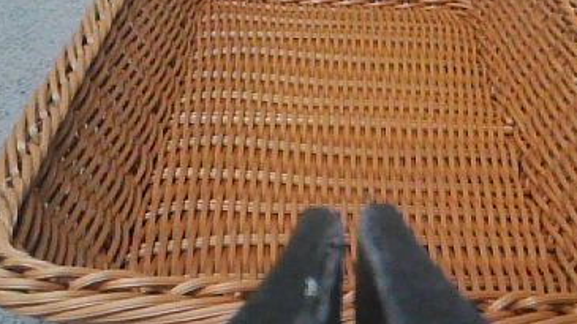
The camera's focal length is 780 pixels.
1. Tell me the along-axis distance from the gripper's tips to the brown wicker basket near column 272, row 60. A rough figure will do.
The brown wicker basket is 31 cm ahead.
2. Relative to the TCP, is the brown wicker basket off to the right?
no
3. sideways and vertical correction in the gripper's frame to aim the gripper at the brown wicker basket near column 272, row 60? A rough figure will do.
Shift 4 cm left and 7 cm down.
